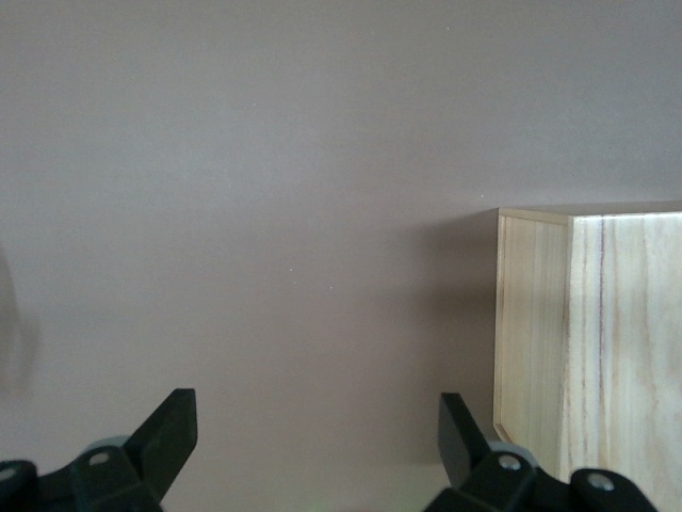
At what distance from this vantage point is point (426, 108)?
0.58 meters

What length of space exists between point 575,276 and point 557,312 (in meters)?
0.05

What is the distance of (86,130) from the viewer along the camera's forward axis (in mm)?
601

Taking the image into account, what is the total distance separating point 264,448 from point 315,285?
0.941 feet

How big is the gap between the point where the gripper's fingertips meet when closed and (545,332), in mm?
384

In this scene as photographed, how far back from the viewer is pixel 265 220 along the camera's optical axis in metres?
0.61

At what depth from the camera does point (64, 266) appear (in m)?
0.64

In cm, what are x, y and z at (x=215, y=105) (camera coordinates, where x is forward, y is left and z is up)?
(59.0, 18.4, 22.3)

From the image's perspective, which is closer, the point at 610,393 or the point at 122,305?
the point at 610,393

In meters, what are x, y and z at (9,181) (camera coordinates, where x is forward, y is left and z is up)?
(0.616, 0.505, 0.118)

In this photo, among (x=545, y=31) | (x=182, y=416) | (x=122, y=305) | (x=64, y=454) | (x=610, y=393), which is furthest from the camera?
(x=64, y=454)

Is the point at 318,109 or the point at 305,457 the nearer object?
the point at 318,109

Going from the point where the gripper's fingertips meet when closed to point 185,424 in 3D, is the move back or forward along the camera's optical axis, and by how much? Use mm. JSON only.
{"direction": "back", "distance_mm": 18}

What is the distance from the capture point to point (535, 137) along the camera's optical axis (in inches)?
22.96

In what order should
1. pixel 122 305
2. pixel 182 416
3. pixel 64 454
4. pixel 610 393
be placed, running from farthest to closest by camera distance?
pixel 64 454, pixel 122 305, pixel 610 393, pixel 182 416

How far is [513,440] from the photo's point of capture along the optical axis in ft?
1.90

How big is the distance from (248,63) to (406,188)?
28.5cm

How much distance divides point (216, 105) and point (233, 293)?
278 mm

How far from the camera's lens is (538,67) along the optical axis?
569 mm

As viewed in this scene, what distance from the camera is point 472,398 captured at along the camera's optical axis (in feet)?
2.12

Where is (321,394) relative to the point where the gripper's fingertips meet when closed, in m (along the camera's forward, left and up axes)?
(0.490, 0.026, -0.149)

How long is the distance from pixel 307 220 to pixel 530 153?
0.33 meters

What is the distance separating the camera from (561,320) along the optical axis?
42.1cm

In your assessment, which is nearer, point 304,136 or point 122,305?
point 304,136

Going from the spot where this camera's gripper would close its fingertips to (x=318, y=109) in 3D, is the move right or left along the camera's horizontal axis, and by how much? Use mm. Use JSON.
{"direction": "left", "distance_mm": 27}

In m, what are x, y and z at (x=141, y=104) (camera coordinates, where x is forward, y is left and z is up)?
(0.593, 0.294, 0.226)

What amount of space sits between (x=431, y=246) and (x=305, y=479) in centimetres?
43.3
